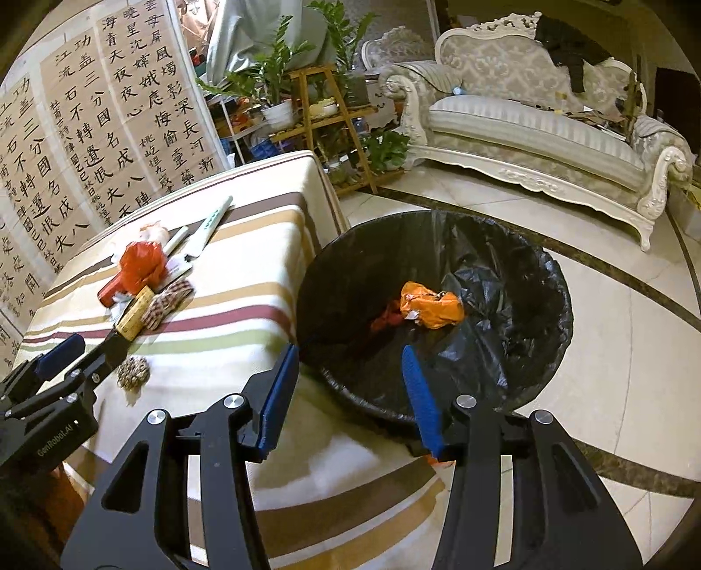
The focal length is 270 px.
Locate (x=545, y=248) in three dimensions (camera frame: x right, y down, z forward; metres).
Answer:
(0.850, -0.151, 0.959)

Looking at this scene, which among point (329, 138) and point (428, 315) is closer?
point (428, 315)

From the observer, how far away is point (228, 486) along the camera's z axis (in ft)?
0.139

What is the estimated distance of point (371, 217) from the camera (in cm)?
132.0

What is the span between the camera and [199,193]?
0.376m

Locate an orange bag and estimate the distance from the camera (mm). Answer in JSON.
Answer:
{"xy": [432, 305], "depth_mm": 304}

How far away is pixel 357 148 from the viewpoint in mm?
1279

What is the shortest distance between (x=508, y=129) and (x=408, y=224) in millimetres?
1176

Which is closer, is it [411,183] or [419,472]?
[419,472]

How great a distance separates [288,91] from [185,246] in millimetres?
1278

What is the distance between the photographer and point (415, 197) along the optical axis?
137.7 cm

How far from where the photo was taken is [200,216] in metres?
0.304

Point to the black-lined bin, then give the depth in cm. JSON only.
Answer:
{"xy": [552, 281], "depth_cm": 21.8}

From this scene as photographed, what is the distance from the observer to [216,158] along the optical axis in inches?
39.04

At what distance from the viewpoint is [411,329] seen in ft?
1.071

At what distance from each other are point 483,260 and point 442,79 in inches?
63.48

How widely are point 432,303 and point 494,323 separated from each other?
3.05 inches

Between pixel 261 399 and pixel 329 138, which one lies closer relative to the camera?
pixel 261 399

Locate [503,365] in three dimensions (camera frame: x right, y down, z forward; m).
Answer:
(0.129, 0.070, 0.195)
